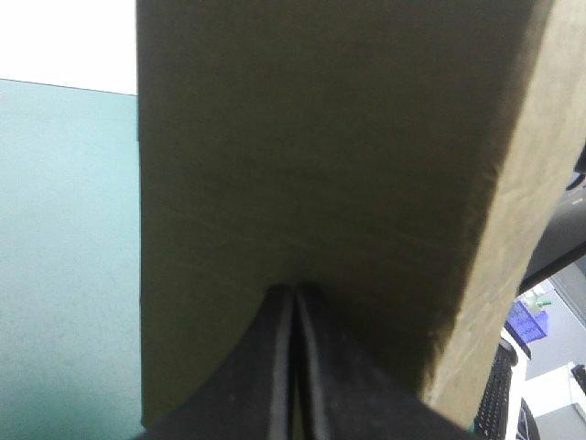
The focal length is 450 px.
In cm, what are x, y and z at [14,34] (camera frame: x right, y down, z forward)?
(-36.6, -21.7, 60.9)

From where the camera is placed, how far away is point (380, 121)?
96 mm

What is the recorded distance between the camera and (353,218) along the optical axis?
105 mm

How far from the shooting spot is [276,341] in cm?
8.6

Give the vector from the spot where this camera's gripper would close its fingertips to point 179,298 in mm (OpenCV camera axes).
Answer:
(-37, 1, 26)

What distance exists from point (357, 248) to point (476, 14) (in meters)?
0.054

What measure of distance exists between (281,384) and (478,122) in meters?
0.059

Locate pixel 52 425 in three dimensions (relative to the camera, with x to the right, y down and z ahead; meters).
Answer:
(-0.187, 0.181, 0.362)

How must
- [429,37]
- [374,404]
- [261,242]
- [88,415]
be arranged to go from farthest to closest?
1. [88,415]
2. [261,242]
3. [429,37]
4. [374,404]

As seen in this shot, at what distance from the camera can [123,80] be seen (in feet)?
2.353

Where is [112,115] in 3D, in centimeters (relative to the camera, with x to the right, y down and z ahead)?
(-25.1, -11.7, 64.6)

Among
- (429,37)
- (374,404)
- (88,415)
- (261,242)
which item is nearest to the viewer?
(374,404)

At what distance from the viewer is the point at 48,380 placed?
1.245 ft

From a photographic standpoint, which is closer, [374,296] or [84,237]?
[374,296]

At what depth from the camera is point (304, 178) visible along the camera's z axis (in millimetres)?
109

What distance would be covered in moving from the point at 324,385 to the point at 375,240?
0.040m

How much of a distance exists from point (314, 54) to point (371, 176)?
1.17 inches

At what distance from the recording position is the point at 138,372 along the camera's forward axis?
1.441 ft

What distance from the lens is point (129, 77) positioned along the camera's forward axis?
0.735 metres

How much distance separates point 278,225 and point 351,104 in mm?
37

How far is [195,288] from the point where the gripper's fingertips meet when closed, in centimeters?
3.7

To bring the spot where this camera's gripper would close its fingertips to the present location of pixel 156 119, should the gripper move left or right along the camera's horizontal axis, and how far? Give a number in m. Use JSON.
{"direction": "left", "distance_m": 0.040}

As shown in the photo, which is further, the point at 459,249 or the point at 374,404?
the point at 459,249

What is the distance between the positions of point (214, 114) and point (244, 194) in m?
0.023

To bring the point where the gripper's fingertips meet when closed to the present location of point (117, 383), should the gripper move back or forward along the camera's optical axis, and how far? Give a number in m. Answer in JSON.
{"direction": "forward", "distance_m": 0.298}

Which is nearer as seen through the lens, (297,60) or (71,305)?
(297,60)

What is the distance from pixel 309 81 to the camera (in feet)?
0.336
